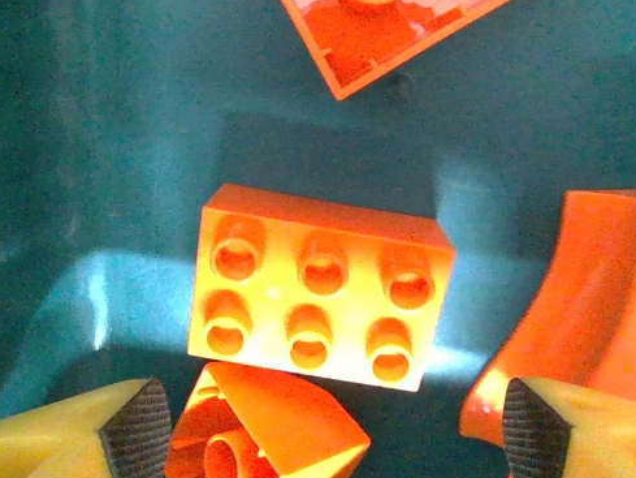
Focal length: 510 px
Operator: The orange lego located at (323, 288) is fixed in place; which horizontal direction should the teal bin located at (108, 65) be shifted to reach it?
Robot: right
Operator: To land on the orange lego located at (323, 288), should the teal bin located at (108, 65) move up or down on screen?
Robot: down
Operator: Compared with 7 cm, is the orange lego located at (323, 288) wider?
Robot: No
